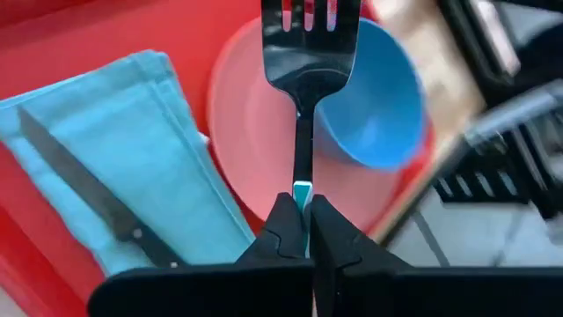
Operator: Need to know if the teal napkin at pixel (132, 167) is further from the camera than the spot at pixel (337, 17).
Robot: Yes.
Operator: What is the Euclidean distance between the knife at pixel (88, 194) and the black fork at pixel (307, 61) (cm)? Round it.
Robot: Around 22 centimetres, point to point.
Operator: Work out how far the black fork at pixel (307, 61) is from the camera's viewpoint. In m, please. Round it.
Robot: Looks like 0.10 metres.
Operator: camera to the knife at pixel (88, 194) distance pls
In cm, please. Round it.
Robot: It's 23 centimetres away.
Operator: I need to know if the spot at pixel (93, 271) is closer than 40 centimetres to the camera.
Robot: Yes.
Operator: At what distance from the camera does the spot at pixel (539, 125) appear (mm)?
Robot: Close to 477 millimetres.
